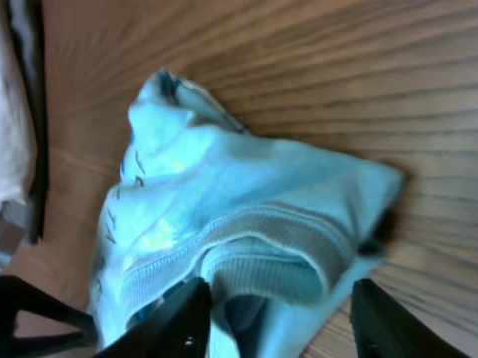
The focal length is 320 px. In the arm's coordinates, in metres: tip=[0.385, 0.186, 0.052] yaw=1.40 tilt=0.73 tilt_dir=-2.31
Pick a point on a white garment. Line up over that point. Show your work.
White garment: pixel (5, 150)
Spot straight below the gripper: (279, 295)
Offset right in the image ~ -0.428 m
Offset up in the image ~ 0.048 m
Image right, in the arm's axes = (cos(yaw), sin(yaw)) = (cos(1.40), sin(1.40)) = (0.170, 0.985)
Image up, in the arm's axes = (-sin(yaw), cos(yaw)) = (-0.985, 0.170)
Move = offset right * image right + offset up * image up = -0.428 * (0.170, 0.985) + 0.048 * (-0.985, 0.170) = (-0.120, -0.413) m
Goal = tip + move = (0.385, 0.186) + (-0.120, -0.413) = (0.265, -0.227) m
Length of the move = sqrt((-0.120)**2 + (-0.413)**2) = 0.430 m
Lined up already (within 0.02 m)? 0.430 >= 0.02, so no
